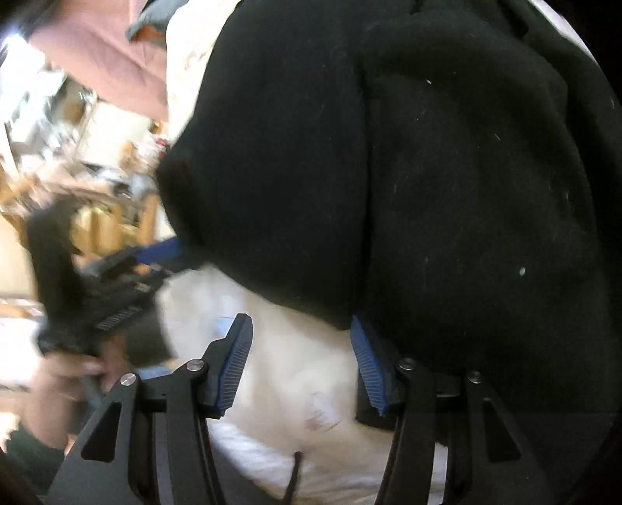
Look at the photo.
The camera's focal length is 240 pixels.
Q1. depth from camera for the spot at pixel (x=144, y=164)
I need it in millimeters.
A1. About 1655 mm

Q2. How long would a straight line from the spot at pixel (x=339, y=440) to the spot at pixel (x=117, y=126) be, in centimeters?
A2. About 267.7 cm

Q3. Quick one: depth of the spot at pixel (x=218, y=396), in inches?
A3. About 2.5 in

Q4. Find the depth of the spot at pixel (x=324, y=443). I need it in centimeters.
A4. About 13.1 cm

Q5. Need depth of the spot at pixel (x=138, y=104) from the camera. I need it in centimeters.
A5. About 56.2 cm

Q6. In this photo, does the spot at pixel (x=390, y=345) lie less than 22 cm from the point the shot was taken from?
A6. Yes

